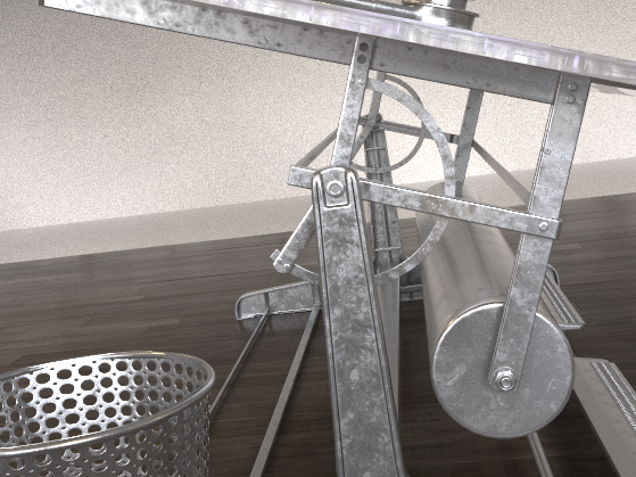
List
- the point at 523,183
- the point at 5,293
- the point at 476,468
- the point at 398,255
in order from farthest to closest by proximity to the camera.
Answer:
the point at 523,183
the point at 5,293
the point at 398,255
the point at 476,468

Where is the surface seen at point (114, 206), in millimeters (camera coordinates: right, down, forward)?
(-1333, -209, 6534)

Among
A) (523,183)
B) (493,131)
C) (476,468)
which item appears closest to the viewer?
(476,468)

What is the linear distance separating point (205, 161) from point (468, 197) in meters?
4.01

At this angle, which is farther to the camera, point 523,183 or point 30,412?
point 523,183

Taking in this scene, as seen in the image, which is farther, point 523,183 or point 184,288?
point 523,183

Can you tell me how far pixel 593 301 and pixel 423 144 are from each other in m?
3.56

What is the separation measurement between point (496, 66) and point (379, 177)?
5.57 ft

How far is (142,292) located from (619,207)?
205 cm

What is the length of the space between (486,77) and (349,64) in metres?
0.18

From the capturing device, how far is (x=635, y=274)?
3.08 metres

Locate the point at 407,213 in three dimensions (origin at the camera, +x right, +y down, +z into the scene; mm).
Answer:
(444, -125, 5026)

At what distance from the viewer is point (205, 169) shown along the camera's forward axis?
21.1 ft

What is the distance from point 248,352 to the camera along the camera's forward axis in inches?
107

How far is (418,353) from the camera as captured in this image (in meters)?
2.52

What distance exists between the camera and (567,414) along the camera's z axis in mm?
1983

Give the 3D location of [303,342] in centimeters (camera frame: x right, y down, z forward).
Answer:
(-4, 27, 269)

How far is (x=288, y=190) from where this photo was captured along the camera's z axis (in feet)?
21.1

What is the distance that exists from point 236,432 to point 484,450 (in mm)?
532

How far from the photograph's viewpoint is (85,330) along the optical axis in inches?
128

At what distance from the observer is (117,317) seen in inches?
134

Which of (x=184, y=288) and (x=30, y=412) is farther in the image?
(x=184, y=288)

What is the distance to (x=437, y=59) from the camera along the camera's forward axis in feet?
4.39
